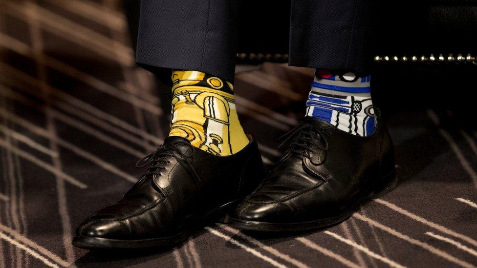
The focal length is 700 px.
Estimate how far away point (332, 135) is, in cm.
103.3
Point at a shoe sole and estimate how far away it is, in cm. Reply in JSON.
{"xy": [317, 224], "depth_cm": 99.3}
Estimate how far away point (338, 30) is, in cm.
102.9
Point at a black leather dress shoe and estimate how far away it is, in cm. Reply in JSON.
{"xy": [174, 196], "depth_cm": 97.5}
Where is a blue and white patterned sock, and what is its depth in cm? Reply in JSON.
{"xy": [342, 102], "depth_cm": 108.1}
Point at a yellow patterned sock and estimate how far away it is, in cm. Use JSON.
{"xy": [206, 113], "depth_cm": 105.0}
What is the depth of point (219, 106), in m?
1.063
